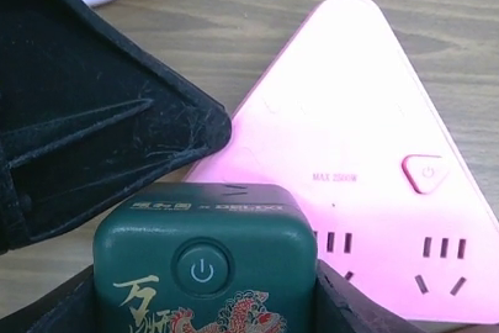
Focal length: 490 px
Someone told to hand over the left one of the pink triangular power strip at (370, 148) and the dark green cube plug at (203, 301), as seen in this photo, gives the pink triangular power strip at (370, 148). Was that wrong?
(A) yes
(B) no
(A) yes
Reading the image line by line, starting at the top like a page of text, which of the pink triangular power strip at (370, 148) or the dark green cube plug at (203, 301) comes earlier?
(A) the dark green cube plug
(B) the pink triangular power strip
(B) the pink triangular power strip
Would the pink triangular power strip at (370, 148) have to shift right in the image to move horizontally toward the dark green cube plug at (203, 301)?
(A) no
(B) yes
(A) no
